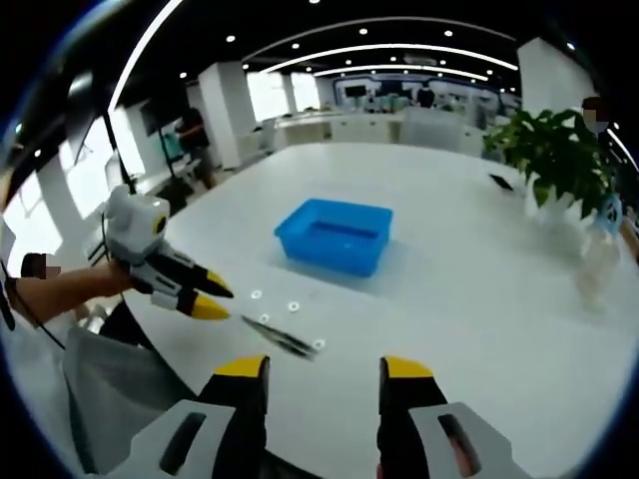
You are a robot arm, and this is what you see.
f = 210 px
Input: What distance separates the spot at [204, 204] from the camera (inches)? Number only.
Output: 25.7
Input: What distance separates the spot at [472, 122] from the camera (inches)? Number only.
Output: 86.5
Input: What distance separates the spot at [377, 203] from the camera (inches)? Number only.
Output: 18.4
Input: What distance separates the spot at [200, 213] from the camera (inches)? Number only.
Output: 23.6
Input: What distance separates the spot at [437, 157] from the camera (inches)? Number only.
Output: 28.5
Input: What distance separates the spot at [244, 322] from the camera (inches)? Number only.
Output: 10.7
